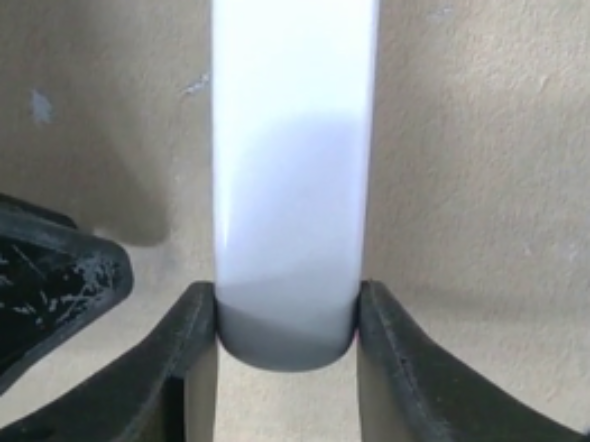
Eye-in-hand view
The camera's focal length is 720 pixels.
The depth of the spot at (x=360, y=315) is 0.134 m.
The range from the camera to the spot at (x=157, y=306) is 0.179 m.
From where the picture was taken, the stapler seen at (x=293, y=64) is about 0.119 m away.
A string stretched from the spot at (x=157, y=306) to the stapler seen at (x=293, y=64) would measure 0.084 m.
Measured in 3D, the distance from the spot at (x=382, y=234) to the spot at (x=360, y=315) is 0.039 m.
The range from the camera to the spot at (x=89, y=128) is 0.164 m.
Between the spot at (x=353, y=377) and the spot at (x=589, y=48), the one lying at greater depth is the spot at (x=353, y=377).
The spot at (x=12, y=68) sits 0.160 m from the camera.
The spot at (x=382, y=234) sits 0.169 m from the camera.
